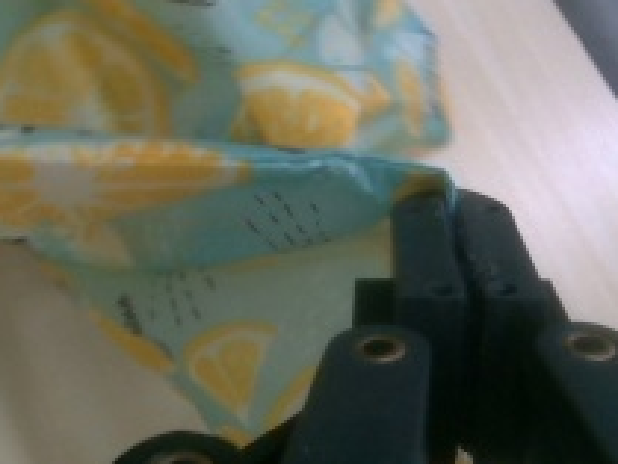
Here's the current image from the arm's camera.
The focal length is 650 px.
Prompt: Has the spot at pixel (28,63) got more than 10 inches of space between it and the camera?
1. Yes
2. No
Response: 2

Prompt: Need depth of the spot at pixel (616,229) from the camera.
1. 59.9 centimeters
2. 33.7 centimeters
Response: 2

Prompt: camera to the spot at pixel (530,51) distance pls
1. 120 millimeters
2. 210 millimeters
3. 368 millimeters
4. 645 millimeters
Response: 3

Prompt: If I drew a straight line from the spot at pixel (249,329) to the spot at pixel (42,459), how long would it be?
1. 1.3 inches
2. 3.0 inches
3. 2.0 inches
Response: 2

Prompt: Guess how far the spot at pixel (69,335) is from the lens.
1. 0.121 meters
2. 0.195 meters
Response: 2

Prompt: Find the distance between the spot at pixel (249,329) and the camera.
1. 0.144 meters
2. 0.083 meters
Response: 1

